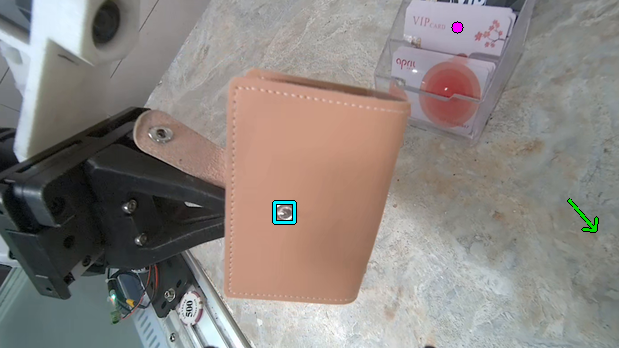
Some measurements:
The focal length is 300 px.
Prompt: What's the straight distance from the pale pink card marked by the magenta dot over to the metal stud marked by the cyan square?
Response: Approximately 232 millimetres.

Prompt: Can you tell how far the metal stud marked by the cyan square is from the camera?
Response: Approximately 137 millimetres.

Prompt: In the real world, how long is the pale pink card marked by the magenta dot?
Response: It's about 89 millimetres long.

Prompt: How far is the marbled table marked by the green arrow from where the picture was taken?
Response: It's roughly 228 millimetres from the lens.

